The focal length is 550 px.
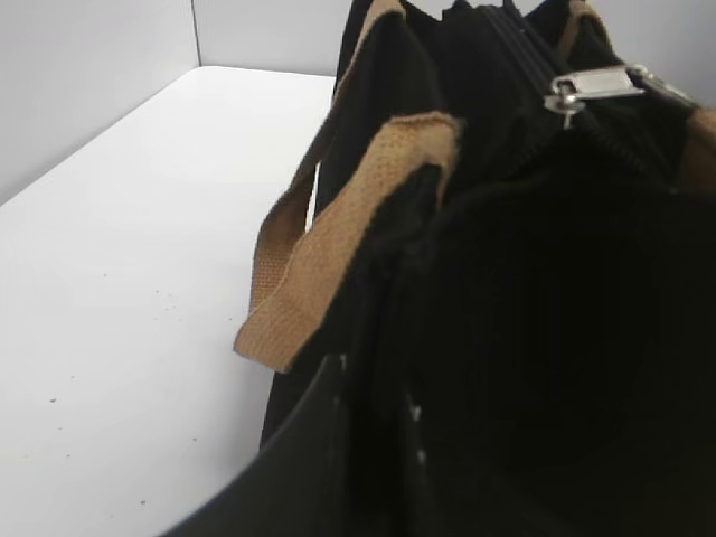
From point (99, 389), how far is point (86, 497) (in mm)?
66

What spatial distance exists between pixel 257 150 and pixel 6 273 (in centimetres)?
25.5

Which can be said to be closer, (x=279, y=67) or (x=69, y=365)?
(x=69, y=365)

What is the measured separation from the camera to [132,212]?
0.462 metres

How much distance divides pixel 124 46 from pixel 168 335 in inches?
16.71

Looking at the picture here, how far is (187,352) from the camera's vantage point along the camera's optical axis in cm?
32.8

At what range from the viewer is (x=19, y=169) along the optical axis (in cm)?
48.6

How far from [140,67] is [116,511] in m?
0.549

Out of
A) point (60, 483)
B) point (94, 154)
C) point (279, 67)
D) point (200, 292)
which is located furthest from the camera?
point (279, 67)

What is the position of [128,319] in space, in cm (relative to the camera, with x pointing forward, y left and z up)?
(35.1, 14.6, -4.4)

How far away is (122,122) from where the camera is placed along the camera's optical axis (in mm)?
621

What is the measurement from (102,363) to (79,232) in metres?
0.157

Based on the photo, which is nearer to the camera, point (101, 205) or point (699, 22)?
point (101, 205)

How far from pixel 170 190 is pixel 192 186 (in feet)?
0.065

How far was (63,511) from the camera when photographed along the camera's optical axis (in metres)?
0.245

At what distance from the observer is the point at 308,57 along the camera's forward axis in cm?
77.5

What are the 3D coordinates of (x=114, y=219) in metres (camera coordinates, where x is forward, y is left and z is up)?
(0.450, 0.198, 0.025)

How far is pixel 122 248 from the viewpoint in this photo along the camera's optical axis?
41.7cm

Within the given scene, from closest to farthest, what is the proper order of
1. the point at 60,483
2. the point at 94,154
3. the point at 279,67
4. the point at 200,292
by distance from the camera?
the point at 60,483 → the point at 200,292 → the point at 94,154 → the point at 279,67

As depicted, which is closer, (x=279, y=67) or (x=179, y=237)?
(x=179, y=237)

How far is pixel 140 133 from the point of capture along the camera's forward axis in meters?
0.599

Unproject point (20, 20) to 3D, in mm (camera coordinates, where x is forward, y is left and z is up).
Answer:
(466, 284, 193)

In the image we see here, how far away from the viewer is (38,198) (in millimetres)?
478
